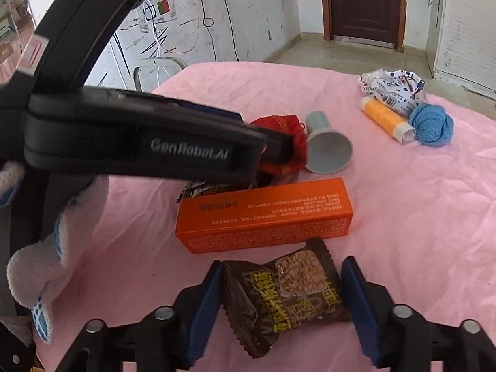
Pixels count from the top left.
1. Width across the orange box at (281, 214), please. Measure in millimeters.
30 mm
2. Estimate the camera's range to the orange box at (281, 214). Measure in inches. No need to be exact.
5 in
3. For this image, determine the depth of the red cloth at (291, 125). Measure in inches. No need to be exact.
6 in
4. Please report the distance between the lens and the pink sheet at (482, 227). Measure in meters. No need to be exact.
0.12 m
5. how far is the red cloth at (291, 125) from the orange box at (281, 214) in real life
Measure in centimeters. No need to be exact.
6 cm
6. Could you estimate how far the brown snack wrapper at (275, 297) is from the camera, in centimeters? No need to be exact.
10 cm
